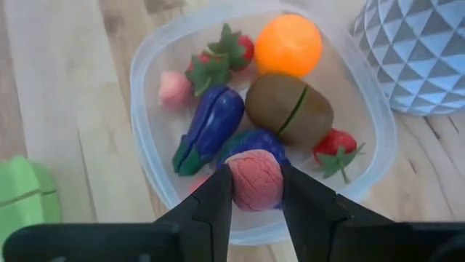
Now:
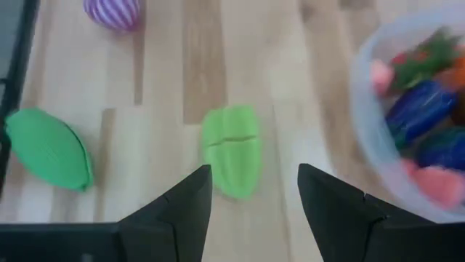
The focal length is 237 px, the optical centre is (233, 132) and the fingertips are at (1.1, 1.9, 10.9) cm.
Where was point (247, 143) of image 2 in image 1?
[14, 205]
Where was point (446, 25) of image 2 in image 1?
[225, 21]
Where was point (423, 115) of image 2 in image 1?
[214, 124]
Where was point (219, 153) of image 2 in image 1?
out of view
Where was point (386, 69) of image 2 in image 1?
[179, 79]
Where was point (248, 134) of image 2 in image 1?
[17, 194]
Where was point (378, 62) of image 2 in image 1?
[170, 74]
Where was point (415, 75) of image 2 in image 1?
[206, 80]
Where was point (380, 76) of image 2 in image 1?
[171, 88]
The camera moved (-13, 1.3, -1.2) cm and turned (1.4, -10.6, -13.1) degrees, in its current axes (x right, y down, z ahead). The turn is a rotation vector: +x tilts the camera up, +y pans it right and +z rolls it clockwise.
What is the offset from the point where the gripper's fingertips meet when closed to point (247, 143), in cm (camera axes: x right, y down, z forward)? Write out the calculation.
In image 1: (14, 205)
Lens distortion: small
With the camera's turn undone = (14, 205) rotated by (-1.4, 10.6, 13.1) degrees = (74, 161)
Shift in x = 74 - 247 = -173 px
Pixels from centre = 74 - 233 = -159 px
Depth = (focal length * move right - pixels from centre * move ahead) / shift = (237 * (-13) - (-159) * (-1.2)) / (-173) = (-3081 - 190.8) / (-173) = -3271.8 / (-173) = 18.9 cm
Right of the camera = (x - centre x) * depth / focal length = (247 - 233) * 18.9 / 237 = 1.1 cm
Down from the camera = (y - centre y) * depth / focal length = (143 - 132) * 18.9 / 237 = 0.9 cm
From the fingertips = (right, down, depth) - fingertips = (1.1, 0.9, 18.9) - (1.1, 1.9, 10.9) = (0.0, -1.0, 8.0) cm
Between the fingers? no
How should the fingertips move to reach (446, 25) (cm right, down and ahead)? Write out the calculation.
In image 1: (225, 21)
Lens distortion: small
With the camera's turn undone = (225, 21) rotated by (-1.4, 10.6, 13.1) degrees = (294, 32)
Shift in x = 294 - 446 = -152 px
Pixels from centre = 294 - 233 = 61 px
Depth = (focal length * move right - pixels from centre * move ahead) / shift = (237 * (-13) - 61 * (-1.2)) / (-152) = (-3081 - (-73.2)) / (-152) = -3007.8 / (-152) = 19.8 cm
Right of the camera ≈ 18.1 cm
Down from the camera ≈ -9.1 cm
From the fingertips = (right, down, depth) - fingertips = (18.1, -9.1, 19.8) - (1.1, 1.9, 10.9) = (17.0, -11.0, 8.9) cm
Between the fingers? no
